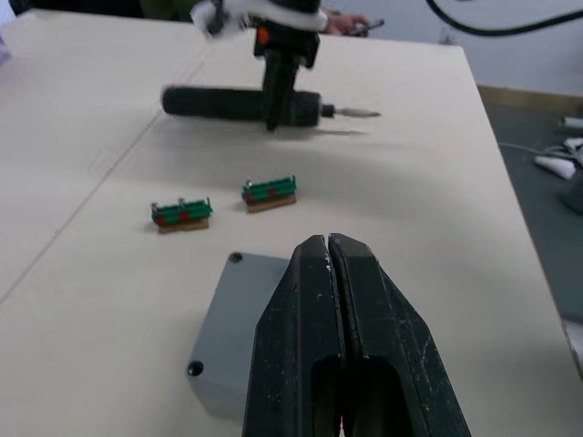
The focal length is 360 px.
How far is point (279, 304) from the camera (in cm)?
6.8
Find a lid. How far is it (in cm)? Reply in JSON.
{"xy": [244, 314], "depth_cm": 18.7}
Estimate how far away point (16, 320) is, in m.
0.249
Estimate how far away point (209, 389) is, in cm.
17.7
